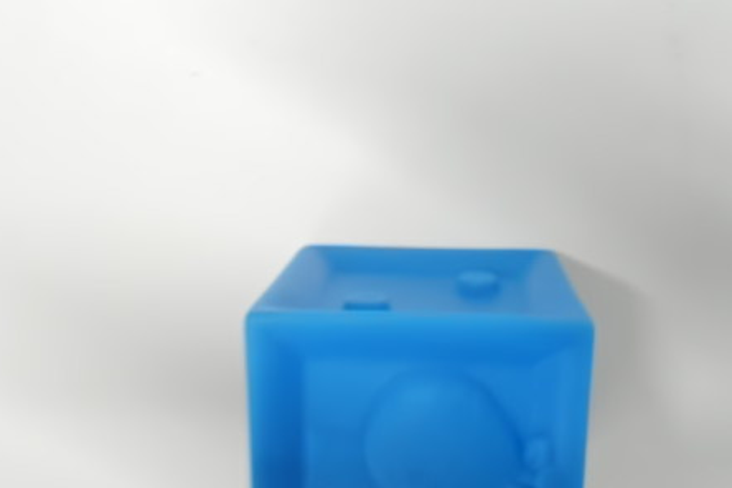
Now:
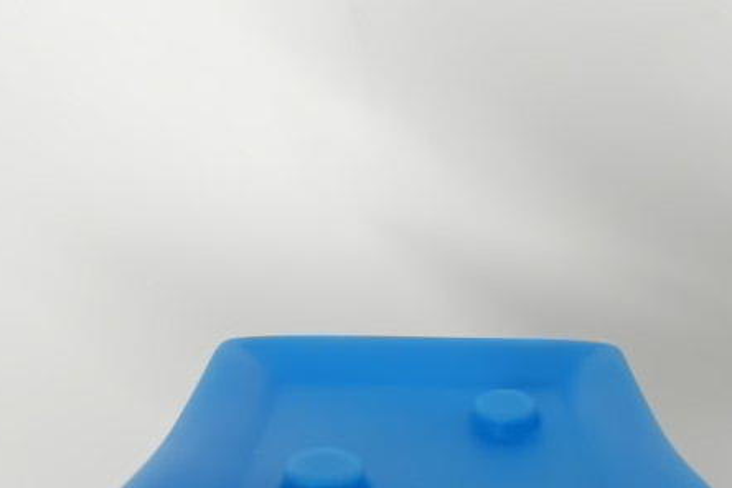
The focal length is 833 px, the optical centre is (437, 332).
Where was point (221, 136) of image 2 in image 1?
[502, 197]
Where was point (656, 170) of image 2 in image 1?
out of view
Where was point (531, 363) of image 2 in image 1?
moved
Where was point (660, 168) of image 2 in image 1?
out of view
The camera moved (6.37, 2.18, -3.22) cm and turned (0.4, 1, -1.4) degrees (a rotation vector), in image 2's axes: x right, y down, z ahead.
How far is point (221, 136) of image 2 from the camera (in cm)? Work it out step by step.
In image 1: (502, 197)
Lens distortion: small
Corrected for the turn = (502, 197) rotated by (-0.4, -1, 1.4) degrees = (491, 205)
Shift in x = 491 - 221 = 270 px
Pixels from centre = 491 - 437 = 54 px
Depth = (focal length · move right - pixels from centre · move ahead) / shift = (833 · 6.37 - 54 · (-3.22)) / 270 = (5306.21 - (-173.88)) / 270 = 5480.09 / 270 = 20.3 cm
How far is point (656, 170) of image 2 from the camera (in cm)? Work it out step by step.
In image 1: out of view, so can't triangulate
Estimated depth ≈ 20.7 cm
